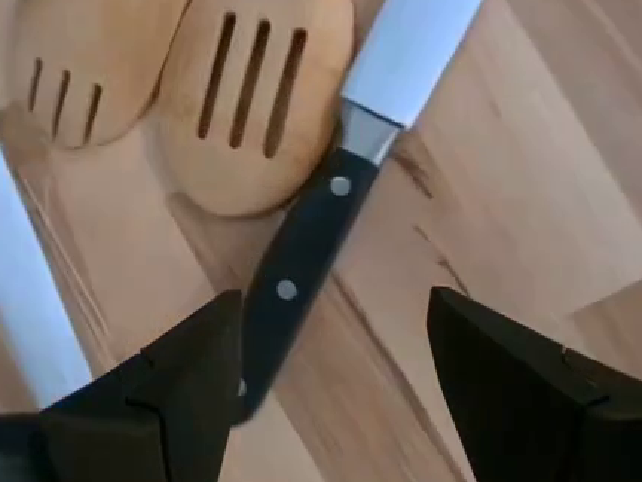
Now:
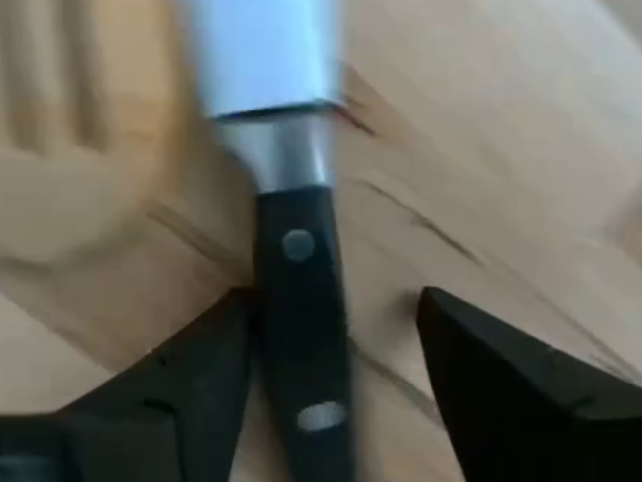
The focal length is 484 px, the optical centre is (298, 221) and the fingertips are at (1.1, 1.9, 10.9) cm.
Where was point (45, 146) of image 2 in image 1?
[242, 147]
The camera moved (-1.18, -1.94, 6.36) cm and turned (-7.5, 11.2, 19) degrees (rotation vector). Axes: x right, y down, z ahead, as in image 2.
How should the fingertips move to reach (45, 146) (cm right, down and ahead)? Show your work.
In image 1: (242, 147)
Lens distortion: small
Corrected for the turn = (242, 147) rotated by (7.5, -11.2, -19) degrees = (107, 117)
Parallax in x = 107 − 45 = 62 px
Pixels from centre = 107 − 298 = -191 px
Depth = (focal length × move right − pixels from centre × move ahead) ÷ parallax = (484 × (-1.18) − (-191) × 6.36) ÷ 62 = (-571.12 − (-1214.76)) ÷ 62 = 643.64 ÷ 62 = 10.4 cm
Right of the camera = (x − centre x) × depth ÷ focal length = (45 − 298) × 10.4 ÷ 484 = -5.4 cm
Down from the camera = (y − centre y) × depth ÷ focal length = (146 − 221) × 10.4 ÷ 484 = -1.6 cm
From the fingertips = (right, down, depth) − fingertips = (-5.4, -1.6, 10.4) − (1.1, 1.9, 10.9) = (-6.5, -3.5, -0.5) cm
Between the fingers? no
